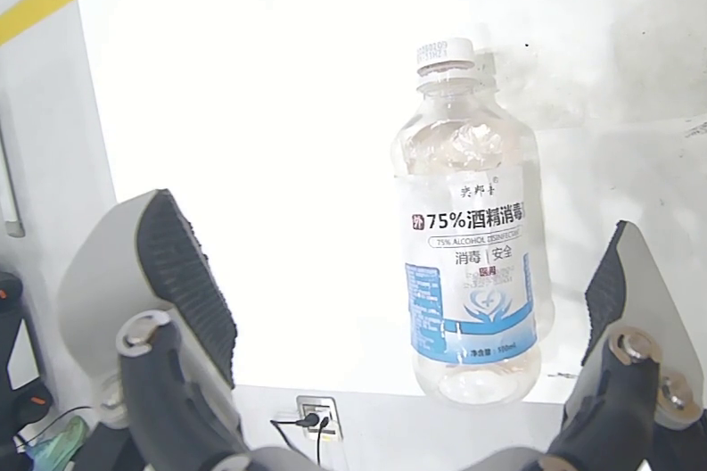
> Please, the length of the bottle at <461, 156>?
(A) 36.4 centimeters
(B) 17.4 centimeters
(B)
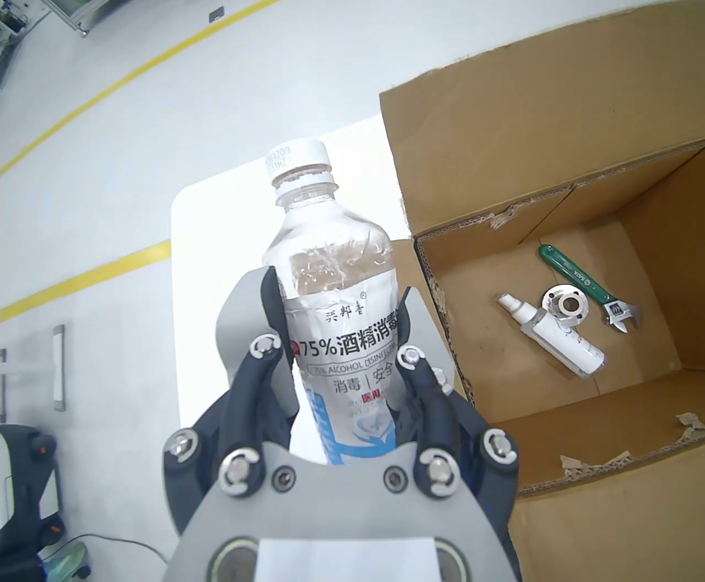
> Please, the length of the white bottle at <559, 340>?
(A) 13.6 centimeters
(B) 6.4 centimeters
(A)
